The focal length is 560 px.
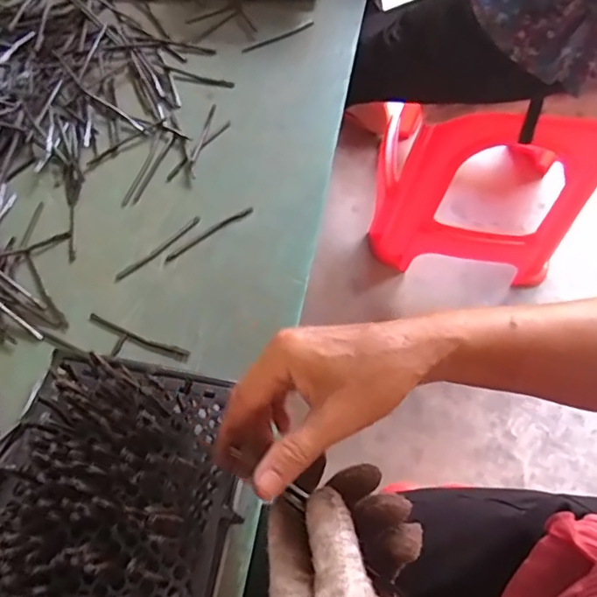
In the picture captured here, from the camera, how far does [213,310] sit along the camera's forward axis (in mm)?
515

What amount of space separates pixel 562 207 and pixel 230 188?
2.496 feet

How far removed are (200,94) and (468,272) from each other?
83.8 centimetres

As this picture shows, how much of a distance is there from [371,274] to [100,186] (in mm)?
817

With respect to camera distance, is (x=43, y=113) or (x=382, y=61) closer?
(x=43, y=113)

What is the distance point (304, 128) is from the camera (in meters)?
0.61

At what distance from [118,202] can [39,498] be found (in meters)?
0.31

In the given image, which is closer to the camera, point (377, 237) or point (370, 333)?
point (370, 333)

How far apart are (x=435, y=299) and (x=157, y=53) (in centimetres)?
83.0

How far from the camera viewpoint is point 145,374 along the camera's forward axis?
39.1 cm

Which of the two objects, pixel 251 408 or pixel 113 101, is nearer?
pixel 251 408

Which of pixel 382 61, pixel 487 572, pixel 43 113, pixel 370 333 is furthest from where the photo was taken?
pixel 382 61

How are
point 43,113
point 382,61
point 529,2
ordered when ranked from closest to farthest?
point 43,113
point 529,2
point 382,61

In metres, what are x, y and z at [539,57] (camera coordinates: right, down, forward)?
(0.323, -0.323, 0.756)

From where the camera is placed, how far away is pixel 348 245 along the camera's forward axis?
129.4 centimetres

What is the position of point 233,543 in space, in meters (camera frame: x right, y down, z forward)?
(-0.049, 0.183, 0.421)

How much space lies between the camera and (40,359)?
0.48m

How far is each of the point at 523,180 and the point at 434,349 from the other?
1212 mm

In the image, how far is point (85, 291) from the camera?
51.3 cm

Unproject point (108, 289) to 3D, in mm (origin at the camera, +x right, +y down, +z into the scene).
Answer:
(-173, -8, 515)

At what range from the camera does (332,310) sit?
4.410 ft

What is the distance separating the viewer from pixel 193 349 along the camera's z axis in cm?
49.1

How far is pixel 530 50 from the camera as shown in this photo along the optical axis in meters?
0.75
